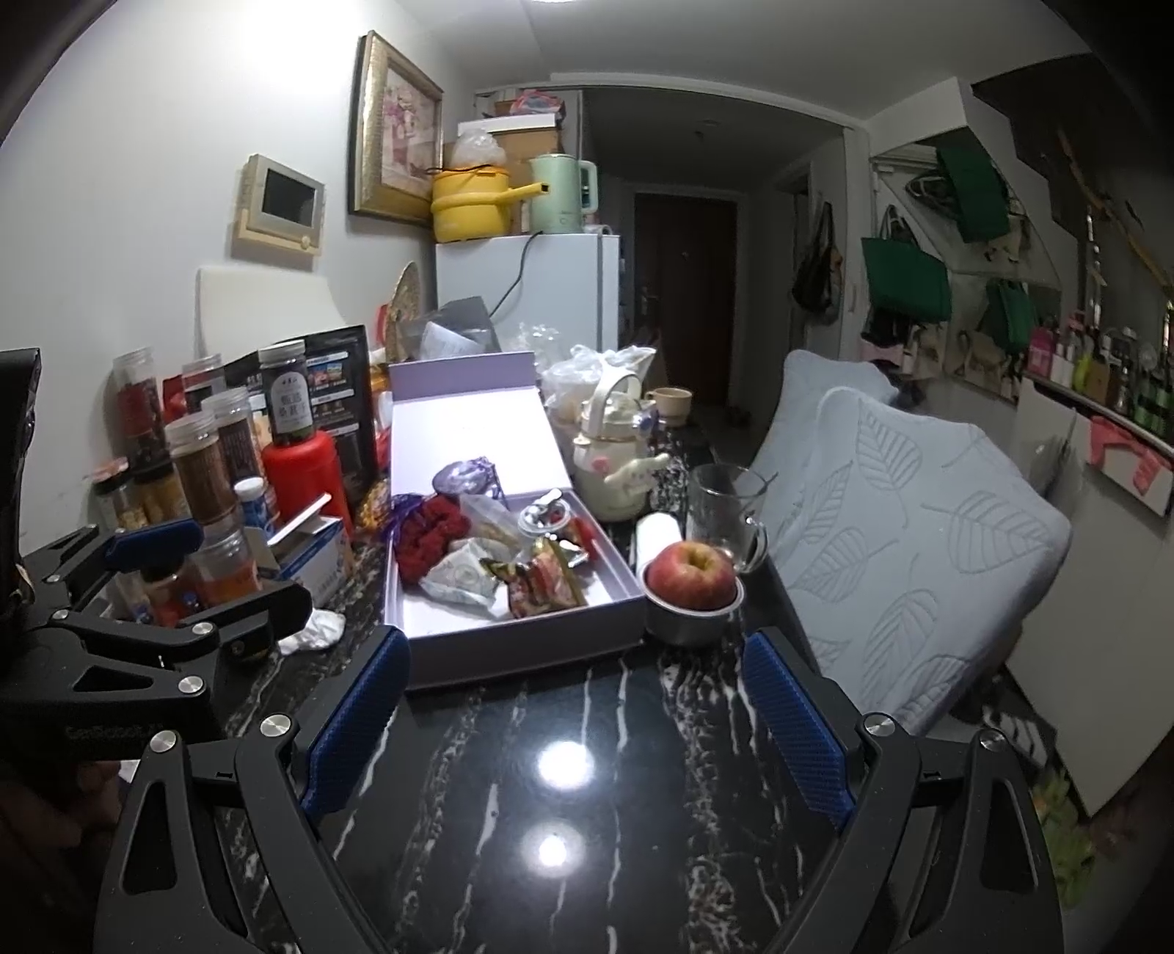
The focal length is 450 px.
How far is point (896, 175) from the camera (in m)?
1.275
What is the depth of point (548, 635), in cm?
36.1
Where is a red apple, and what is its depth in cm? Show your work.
Pixel: (690, 574)
Endpoints: (645, 572), (736, 578)
Apparent size = √((736 - 645)² + (578 - 572)²) = 91 px
Physical size ≈ 8.0 cm
Distance from the camera = focal length · physical size / apparent size = 450 · 8.0 / 91 = 39.6 cm
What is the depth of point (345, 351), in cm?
54.3
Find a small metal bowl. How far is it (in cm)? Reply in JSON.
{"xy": [679, 627], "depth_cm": 37.0}
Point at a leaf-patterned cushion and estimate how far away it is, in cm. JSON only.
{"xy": [919, 548], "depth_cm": 39.7}
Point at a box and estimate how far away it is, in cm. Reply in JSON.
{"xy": [454, 409], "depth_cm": 63.6}
